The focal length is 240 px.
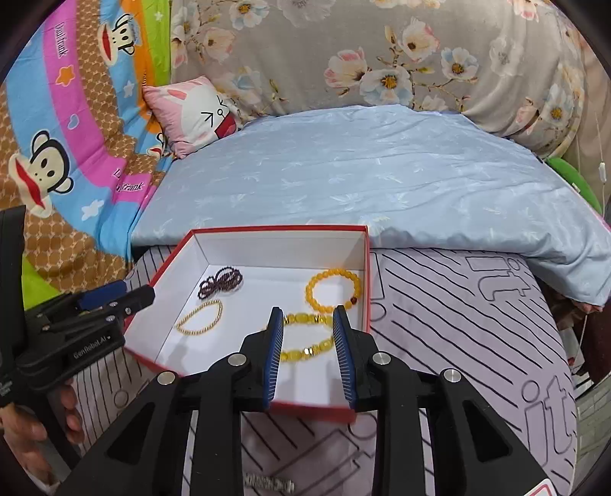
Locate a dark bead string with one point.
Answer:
(221, 286)

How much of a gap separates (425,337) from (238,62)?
3.642 feet

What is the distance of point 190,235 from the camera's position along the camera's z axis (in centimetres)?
29.2

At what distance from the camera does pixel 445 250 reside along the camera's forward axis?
0.283 meters

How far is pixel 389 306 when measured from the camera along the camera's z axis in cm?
23.8

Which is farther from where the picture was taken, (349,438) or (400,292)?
(400,292)

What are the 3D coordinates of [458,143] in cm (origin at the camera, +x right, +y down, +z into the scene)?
(46.5, -35.0, 55.8)

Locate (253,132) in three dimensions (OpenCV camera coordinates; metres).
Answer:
(-0.202, -0.469, 0.793)

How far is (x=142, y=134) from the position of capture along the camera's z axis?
22.76 inches

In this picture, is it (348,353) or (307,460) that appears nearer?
(348,353)

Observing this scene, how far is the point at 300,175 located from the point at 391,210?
201 mm

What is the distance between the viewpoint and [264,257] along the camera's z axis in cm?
29.9

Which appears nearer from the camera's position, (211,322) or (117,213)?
(211,322)

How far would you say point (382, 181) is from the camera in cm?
38.1

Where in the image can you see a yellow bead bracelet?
(305,337)

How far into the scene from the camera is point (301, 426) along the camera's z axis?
160 mm

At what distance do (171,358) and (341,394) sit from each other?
0.613 ft

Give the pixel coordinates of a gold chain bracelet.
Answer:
[201, 316]

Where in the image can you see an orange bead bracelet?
[332,292]

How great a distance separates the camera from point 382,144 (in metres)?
0.546

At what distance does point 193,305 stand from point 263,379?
0.794 feet
